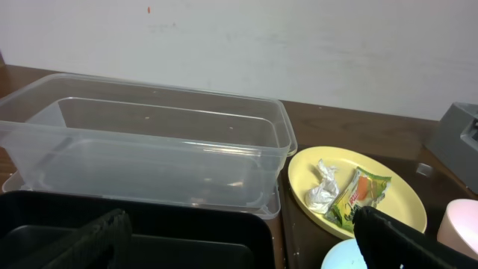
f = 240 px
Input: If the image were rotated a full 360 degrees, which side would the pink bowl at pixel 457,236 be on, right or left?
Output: Right
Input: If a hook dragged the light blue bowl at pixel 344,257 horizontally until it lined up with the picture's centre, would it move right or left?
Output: Left
